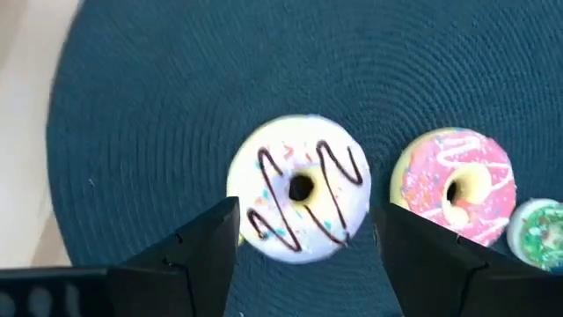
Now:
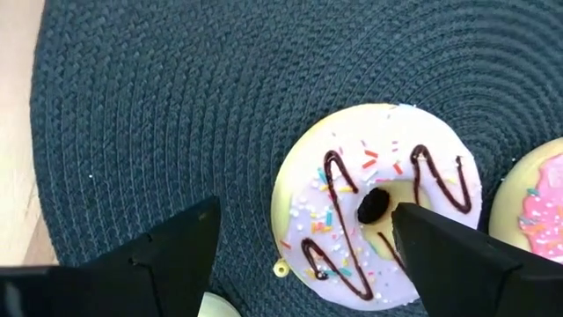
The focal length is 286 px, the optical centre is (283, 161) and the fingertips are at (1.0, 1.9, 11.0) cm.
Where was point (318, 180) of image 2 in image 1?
[255, 167]
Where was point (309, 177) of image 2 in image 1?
[249, 166]
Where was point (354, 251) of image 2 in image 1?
[284, 216]
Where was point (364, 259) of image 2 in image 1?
[292, 222]
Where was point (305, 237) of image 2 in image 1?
[249, 207]
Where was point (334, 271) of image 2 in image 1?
[272, 231]
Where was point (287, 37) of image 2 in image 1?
[232, 74]
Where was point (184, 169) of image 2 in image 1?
[162, 172]
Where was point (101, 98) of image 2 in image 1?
[98, 123]
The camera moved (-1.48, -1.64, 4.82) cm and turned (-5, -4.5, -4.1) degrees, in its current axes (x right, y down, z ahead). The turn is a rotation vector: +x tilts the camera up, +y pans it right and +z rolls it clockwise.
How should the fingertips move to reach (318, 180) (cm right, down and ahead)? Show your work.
Match in image 1: (255, 167)
Lens distortion: small
With the camera's turn undone = (255, 167) rotated by (5, 4.5, 4.1) degrees = (278, 141)
Disparity in x = 278 - 318 = -40 px
Pixels from centre = 278 - 283 = -5 px
Depth = (focal length × move right - pixels from centre × move ahead) / disparity = (286 × (-1.48) - (-5) × 4.82) / (-40) = (-423.28 - (-24.1)) / (-40) = -399.18 / (-40) = 10.0 cm
Right of the camera = (x - centre x) × depth / focal length = (318 - 283) × 10.0 / 286 = 1.2 cm
Down from the camera = (y - centre y) × depth / focal length = (180 - 161) × 10.0 / 286 = 0.7 cm
Offset = (right, down, depth) - fingertips = (1.2, 0.7, 10.0) - (1.0, 1.9, 11.0) = (0.2, -1.2, -1.0) cm
Would the fingertips close on that exact spot? maybe
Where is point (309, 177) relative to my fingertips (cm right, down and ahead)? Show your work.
Match in image 1: (249, 166)
Lens distortion: small
With the camera's turn undone = (249, 166) rotated by (5, 4.5, 4.1) degrees = (272, 139)
Disparity in y = 139 - 177 = -38 px
Pixels from centre = 139 - 161 = -22 px
Depth = (focal length × move down - pixels from centre × move ahead) / disparity = (286 × (-1.64) - (-22) × 4.82) / (-38) = (-469.04 - (-106.04)) / (-38) = -363 / (-38) = 9.6 cm
Right of the camera = (x - centre x) × depth / focal length = (309 - 283) × 9.6 / 286 = 0.9 cm
Down from the camera = (y - centre y) × depth / focal length = (177 - 161) × 9.6 / 286 = 0.5 cm
Offset = (right, down, depth) - fingertips = (0.9, 0.5, 9.6) - (1.0, 1.9, 11.0) = (-0.1, -1.4, -1.4) cm
Would the fingertips close on that exact spot? maybe
